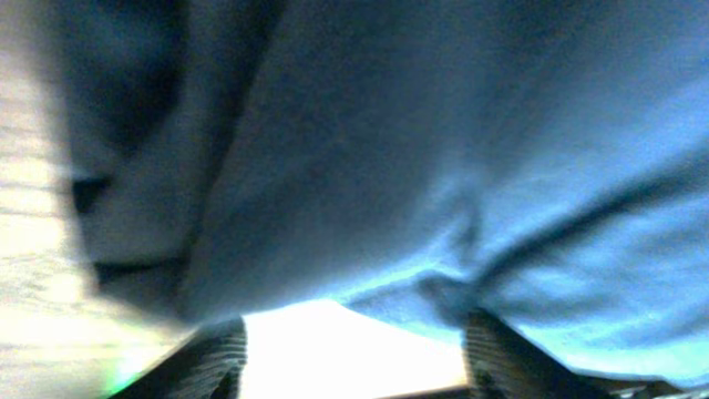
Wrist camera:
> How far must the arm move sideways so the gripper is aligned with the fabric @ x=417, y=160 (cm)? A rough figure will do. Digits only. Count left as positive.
-2
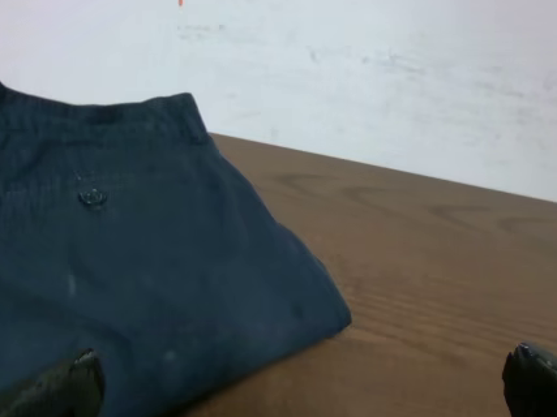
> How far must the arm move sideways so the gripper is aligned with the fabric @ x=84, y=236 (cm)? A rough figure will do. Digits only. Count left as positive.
13
